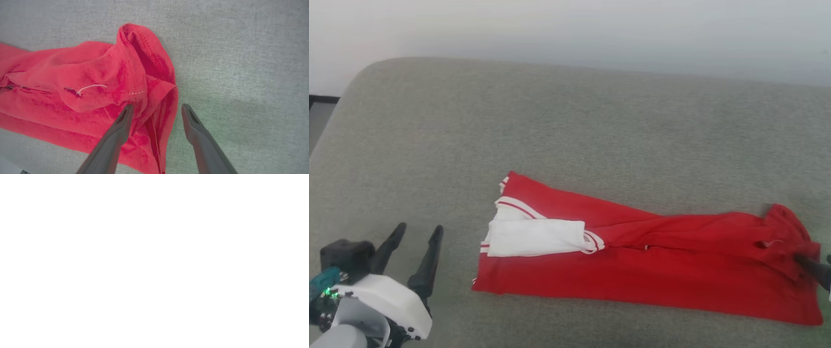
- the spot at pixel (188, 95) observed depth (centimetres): 12.1
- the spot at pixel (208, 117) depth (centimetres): 11.8
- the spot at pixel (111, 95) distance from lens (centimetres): 10.1
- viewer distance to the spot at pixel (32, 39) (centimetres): 16.2
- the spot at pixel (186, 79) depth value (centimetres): 12.2
